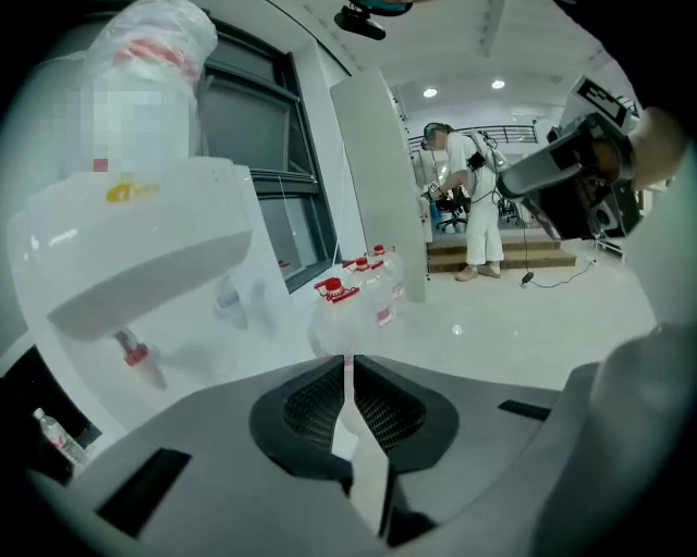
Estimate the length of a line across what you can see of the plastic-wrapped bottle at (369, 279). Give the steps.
Real span ≈ 35.6 cm
Edge pixels: (356, 261), (393, 311)
Span in pixels = √((393 - 356)² + (311 - 261)²) = 62 px
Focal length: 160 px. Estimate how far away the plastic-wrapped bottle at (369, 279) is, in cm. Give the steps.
Distance = focal length · real span / span in pixels = 160 · 35.6 / 62 = 91.9 cm
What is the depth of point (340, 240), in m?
1.426
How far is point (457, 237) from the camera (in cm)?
218.3
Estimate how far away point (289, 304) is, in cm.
25.9
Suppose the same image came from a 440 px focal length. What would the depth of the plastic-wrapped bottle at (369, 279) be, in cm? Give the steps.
Distance = focal length · real span / span in pixels = 440 · 35.6 / 62 = 252.6 cm
